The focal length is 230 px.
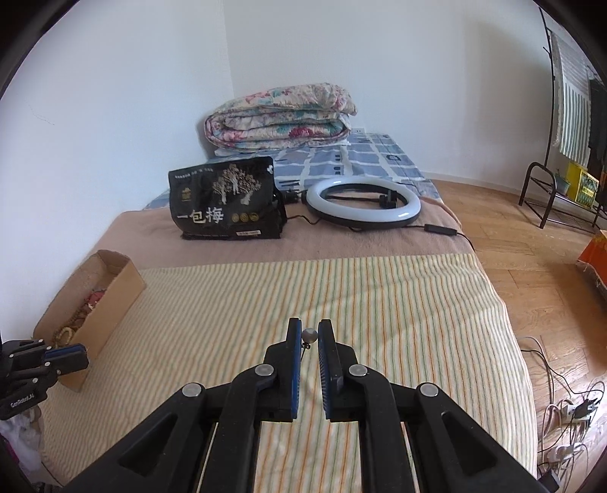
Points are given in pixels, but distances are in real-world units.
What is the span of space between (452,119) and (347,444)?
179.1cm

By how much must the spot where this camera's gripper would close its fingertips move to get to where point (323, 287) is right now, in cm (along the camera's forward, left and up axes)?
(19.0, -2.5, 0.4)

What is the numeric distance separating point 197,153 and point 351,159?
0.783 metres

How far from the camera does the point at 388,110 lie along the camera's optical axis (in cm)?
120.9

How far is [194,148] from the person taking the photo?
990 millimetres

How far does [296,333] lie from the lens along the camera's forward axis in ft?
0.341

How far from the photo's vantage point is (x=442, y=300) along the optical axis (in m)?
0.275

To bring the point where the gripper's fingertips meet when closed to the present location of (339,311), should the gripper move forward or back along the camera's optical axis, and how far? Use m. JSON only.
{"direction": "forward", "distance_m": 0.156}

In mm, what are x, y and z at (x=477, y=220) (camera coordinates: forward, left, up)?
(1038, -975, 246)

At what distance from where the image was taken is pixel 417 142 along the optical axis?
4.315 feet

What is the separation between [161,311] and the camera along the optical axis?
307 mm

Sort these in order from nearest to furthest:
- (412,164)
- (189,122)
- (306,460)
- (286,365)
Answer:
(286,365)
(306,460)
(412,164)
(189,122)

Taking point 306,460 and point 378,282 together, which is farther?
point 378,282

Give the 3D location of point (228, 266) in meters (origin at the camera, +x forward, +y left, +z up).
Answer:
(0.369, 0.125, -0.004)

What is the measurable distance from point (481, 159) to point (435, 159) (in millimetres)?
412

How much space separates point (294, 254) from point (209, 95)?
1246mm

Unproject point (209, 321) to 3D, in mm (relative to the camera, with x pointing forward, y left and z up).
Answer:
(292, 129, -78)

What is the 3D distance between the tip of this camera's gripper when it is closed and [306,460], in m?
0.148

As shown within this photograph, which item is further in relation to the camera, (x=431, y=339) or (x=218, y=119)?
(x=218, y=119)

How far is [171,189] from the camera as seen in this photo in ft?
1.349

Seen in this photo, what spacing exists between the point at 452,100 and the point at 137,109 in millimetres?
1767

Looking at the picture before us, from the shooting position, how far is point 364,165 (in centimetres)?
77.8

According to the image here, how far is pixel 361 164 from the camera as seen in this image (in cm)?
78.8

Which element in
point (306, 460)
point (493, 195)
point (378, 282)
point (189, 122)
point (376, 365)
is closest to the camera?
point (306, 460)

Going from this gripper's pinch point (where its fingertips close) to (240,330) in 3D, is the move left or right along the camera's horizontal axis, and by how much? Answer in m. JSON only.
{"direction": "left", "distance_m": 0.082}

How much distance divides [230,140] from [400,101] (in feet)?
3.579

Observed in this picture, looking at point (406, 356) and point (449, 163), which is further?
point (449, 163)
